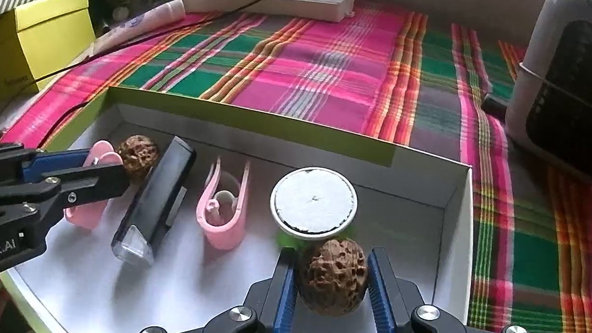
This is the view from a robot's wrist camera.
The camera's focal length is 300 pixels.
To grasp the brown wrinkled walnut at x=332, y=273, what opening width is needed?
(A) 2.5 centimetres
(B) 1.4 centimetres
(A)

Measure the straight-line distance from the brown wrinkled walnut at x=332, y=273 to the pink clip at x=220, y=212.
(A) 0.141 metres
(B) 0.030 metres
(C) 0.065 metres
(C)

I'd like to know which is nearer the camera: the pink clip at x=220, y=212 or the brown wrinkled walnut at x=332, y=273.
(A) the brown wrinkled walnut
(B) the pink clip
(A)

